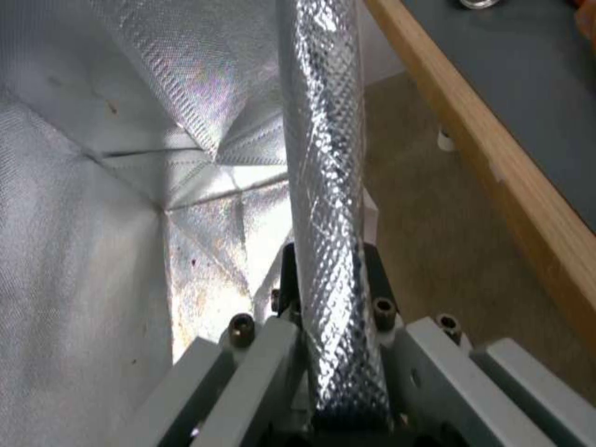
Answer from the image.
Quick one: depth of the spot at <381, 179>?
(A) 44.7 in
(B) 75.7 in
(A) 44.7 in
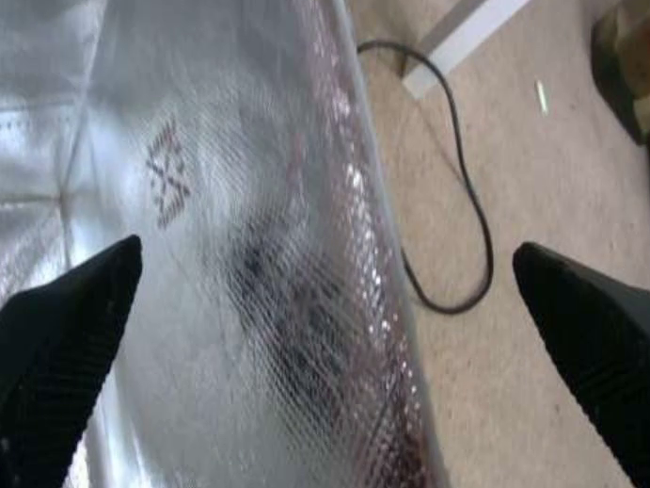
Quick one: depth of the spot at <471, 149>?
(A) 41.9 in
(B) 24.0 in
(B) 24.0 in
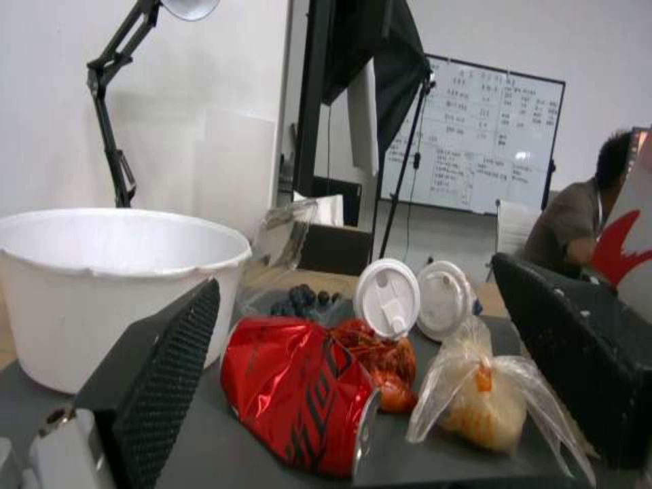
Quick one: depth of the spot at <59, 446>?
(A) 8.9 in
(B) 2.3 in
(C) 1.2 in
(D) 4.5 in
(B) 2.3 in
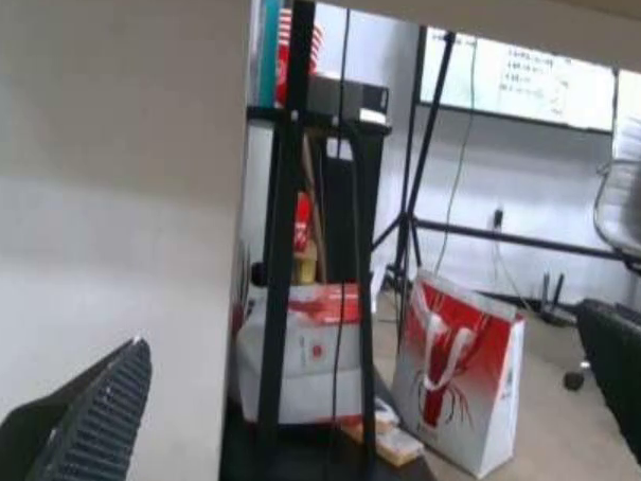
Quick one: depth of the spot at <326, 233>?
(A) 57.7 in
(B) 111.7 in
(B) 111.7 in
